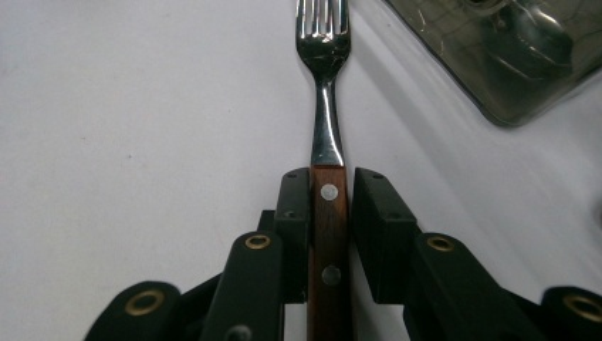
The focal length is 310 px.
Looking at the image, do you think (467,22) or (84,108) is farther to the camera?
(84,108)

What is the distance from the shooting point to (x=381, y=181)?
0.086 meters

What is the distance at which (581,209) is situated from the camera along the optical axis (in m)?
0.108

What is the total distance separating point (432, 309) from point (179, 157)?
10.0 cm

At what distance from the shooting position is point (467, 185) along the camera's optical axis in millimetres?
112

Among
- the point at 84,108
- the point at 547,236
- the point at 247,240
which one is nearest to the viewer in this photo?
the point at 247,240

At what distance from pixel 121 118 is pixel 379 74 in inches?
4.29

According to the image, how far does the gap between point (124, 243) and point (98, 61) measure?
0.085 metres

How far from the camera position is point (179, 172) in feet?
0.385

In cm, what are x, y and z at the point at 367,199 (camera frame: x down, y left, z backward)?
(0.7, -1.7, -8.0)

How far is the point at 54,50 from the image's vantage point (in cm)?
14.1

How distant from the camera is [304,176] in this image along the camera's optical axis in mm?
93

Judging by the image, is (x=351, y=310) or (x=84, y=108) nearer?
(x=351, y=310)

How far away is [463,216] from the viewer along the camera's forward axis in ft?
0.354

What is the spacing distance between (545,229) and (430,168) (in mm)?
43

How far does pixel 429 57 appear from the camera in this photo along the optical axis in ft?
0.430

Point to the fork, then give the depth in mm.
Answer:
(327, 107), 119 mm

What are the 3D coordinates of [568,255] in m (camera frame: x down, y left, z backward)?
(0.028, -0.090, -0.103)
